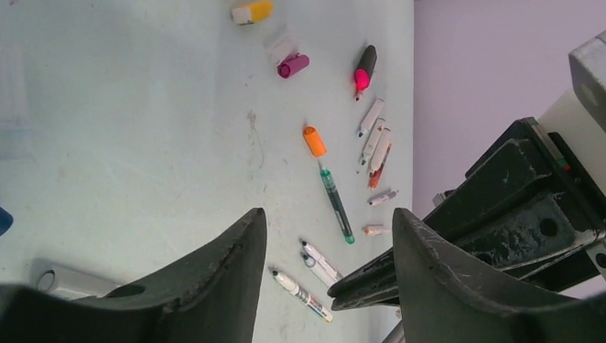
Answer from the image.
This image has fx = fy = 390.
Which is nearer to us in this shot, the point at (314, 122) or the point at (27, 80)? the point at (27, 80)
What is the distance between the point at (372, 219) and the point at (27, 80), measured point to point? (Unit: metres) 0.455 m
The point at (396, 229) is how far from the camera? (Unit: metres) 0.131 m
Has the point at (500, 262) got more than 0.08 m of space between it and the camera? yes
Verify: the point at (372, 219) has smaller depth from the camera than the point at (76, 158). no
